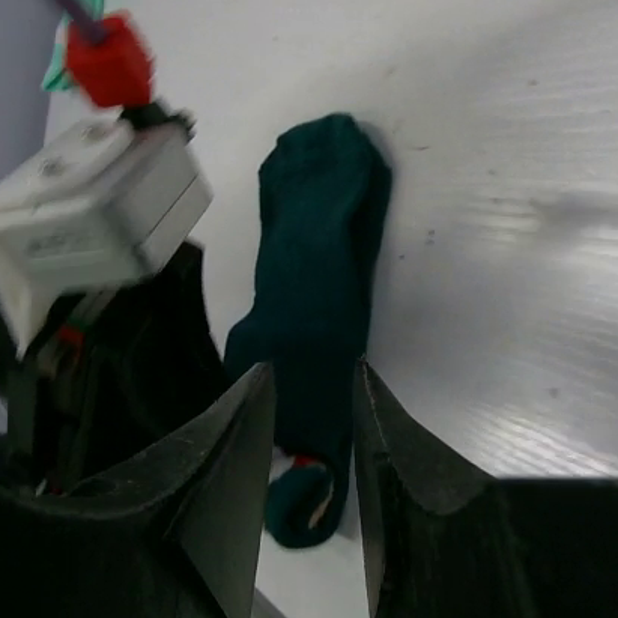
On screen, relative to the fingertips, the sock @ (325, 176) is higher.
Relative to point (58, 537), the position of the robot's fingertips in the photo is higher.
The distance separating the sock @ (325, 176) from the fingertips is 0.133 meters.
